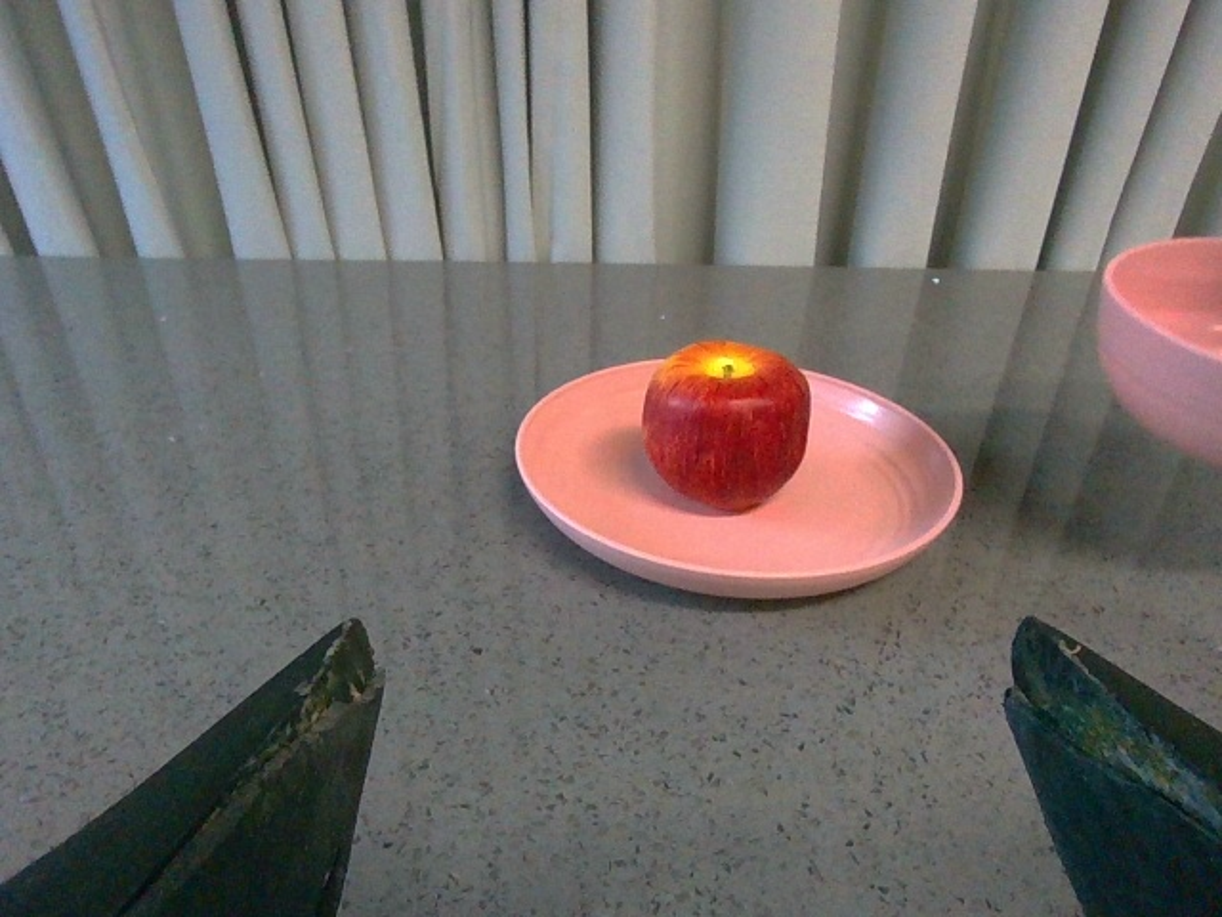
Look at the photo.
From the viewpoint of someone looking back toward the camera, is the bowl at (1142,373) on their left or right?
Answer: left
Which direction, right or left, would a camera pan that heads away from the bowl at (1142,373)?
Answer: left
